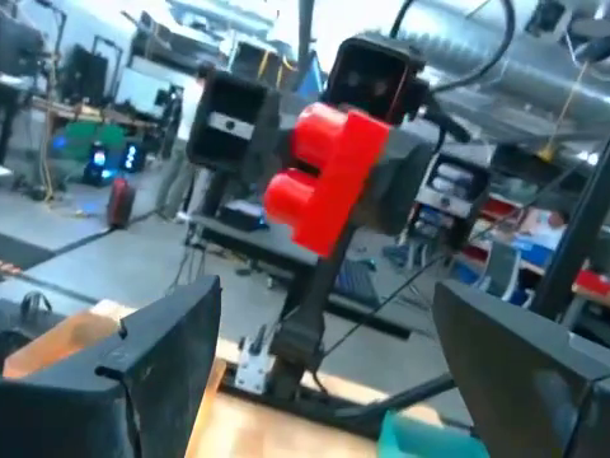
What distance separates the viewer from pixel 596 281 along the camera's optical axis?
3538 mm

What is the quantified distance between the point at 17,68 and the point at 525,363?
4579 millimetres

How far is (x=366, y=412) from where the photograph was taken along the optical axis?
70.7cm

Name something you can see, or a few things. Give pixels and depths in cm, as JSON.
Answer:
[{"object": "red block", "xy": [328, 172], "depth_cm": 17.7}]

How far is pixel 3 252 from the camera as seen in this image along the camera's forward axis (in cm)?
263.5

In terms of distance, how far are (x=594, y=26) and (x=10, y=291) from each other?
14.387 feet

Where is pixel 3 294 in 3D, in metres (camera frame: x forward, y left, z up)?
(2.204, 1.677, -0.363)

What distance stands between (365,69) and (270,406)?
0.602 m

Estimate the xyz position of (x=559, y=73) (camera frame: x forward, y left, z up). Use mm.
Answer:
(3702, -2251, 1377)

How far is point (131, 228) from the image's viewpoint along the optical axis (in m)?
4.055

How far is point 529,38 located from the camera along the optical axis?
367.2 centimetres

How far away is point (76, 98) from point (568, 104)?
5.147m

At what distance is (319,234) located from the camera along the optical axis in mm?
185

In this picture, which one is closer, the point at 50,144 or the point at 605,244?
the point at 605,244

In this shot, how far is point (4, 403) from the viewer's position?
0.037 meters

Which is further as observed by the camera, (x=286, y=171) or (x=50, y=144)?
(x=50, y=144)

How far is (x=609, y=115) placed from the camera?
3769 millimetres

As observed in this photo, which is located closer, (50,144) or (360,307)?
(360,307)
